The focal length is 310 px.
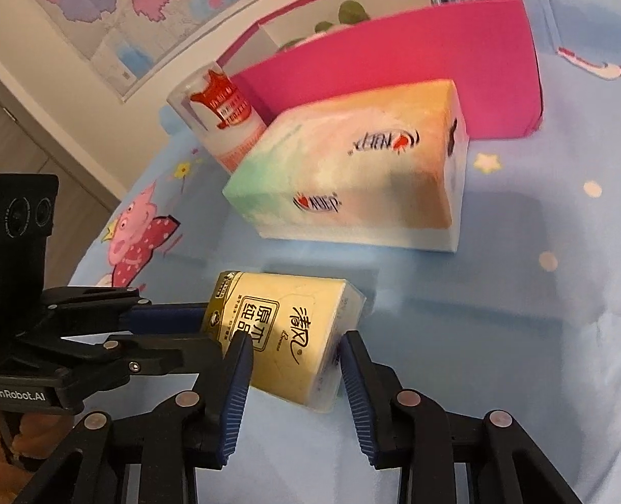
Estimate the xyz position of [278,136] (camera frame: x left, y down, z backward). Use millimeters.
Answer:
(18, -67, -174)

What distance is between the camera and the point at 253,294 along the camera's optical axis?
0.138m

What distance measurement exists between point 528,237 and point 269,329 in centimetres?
12.5

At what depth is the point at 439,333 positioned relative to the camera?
12.1cm

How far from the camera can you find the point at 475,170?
0.522ft

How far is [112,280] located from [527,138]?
1.383 ft

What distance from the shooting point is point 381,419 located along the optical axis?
7.1 cm

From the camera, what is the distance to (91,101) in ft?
2.375

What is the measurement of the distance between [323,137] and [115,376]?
0.145 meters

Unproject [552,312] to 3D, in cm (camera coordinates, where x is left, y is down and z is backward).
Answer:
(-9.9, 2.4, -9.8)

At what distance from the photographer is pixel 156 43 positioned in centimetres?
44.3

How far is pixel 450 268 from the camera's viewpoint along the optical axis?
13.6 centimetres

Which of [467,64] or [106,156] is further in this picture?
[106,156]

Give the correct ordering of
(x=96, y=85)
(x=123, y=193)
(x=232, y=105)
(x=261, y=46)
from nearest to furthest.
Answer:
(x=232, y=105)
(x=261, y=46)
(x=96, y=85)
(x=123, y=193)

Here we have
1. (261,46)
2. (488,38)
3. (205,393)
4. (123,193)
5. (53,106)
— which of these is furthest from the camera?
(123,193)

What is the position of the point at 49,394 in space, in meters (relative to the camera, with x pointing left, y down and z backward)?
(0.095, 0.052, -0.076)

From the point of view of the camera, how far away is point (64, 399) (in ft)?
0.258

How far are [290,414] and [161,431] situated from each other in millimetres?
84

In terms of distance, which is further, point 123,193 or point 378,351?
point 123,193

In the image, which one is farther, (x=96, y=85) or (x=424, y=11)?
(x=96, y=85)

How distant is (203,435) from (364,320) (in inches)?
3.75

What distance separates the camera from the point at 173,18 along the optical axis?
0.380 metres

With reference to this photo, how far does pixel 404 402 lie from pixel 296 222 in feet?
0.386
